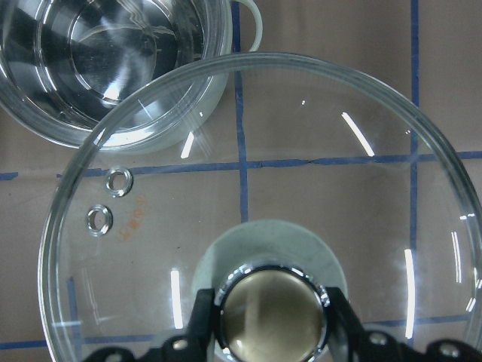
The gap between the jaw tips and the lid seen at (x=306, y=142) is about 334 millimeters.
In the tool frame, the up-or-down offset from the tool line to the pot handle seen at (x=257, y=14) is 210 millimeters up.
The forward offset of the pot handle seen at (x=257, y=14) from the gripper's fingertips along the approach axis is 237 millimeters.
